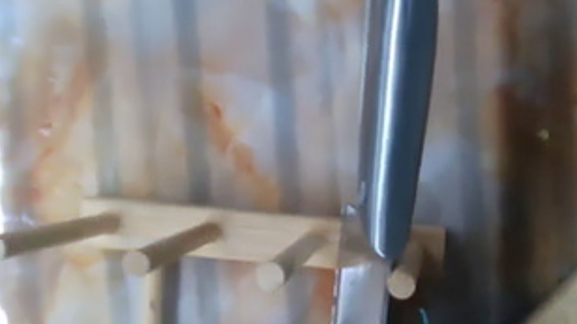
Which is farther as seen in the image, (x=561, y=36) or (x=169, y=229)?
(x=169, y=229)

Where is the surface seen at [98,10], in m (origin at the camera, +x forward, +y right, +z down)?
(0.386, -0.081, -0.065)

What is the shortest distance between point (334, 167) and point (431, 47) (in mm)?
107

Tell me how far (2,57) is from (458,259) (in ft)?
0.715

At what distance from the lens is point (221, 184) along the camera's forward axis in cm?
37.9

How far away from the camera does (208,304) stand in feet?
1.249

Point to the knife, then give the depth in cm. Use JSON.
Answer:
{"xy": [390, 118], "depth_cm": 27.2}

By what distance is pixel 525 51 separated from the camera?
1.163ft

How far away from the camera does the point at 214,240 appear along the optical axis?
370 mm

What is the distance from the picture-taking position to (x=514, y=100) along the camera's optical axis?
1.166 feet

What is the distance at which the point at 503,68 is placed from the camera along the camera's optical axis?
0.356 metres

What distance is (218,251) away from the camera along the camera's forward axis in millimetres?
375

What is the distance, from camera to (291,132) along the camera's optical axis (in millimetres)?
373

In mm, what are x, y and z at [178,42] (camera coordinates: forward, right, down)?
(381, -47, -51)

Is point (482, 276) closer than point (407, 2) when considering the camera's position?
No

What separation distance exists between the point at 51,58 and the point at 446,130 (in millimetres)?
175

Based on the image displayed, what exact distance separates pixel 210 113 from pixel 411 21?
0.133 m

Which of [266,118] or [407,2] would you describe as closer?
[407,2]
